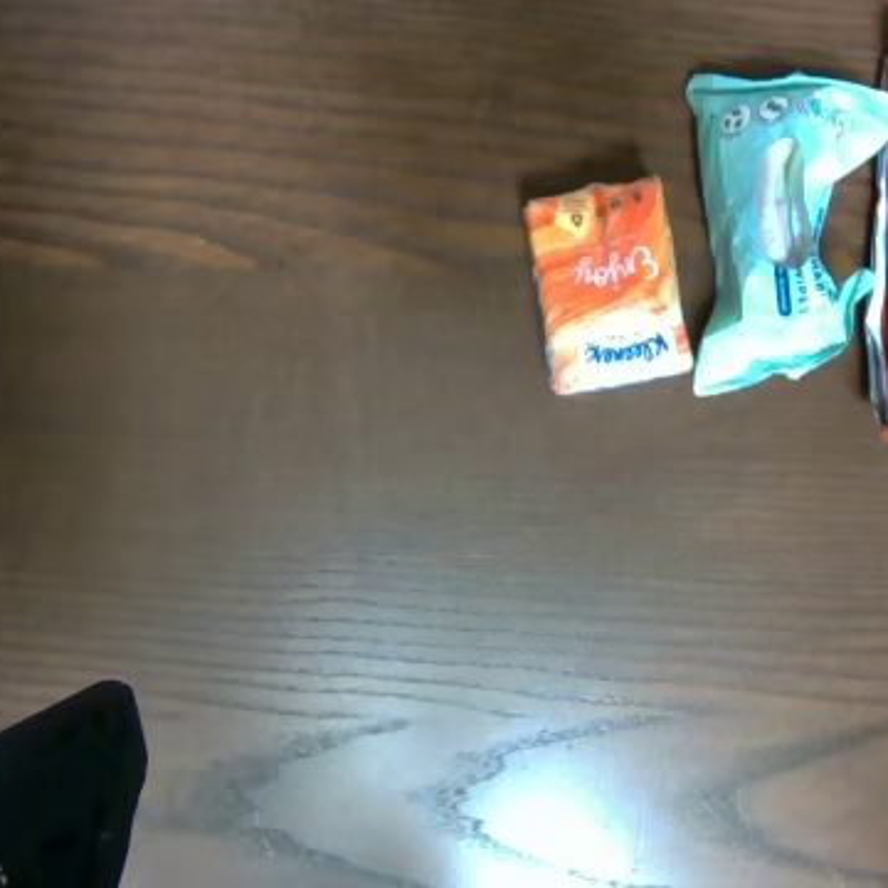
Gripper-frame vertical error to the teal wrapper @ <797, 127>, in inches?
It's 1.9 inches up.
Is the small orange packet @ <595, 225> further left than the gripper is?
no
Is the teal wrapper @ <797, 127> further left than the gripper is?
no
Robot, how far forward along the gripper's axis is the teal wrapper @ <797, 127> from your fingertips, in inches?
Roughly 9.2 inches ahead of the tips.
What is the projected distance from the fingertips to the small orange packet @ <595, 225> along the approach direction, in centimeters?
It's 23.0 centimeters.
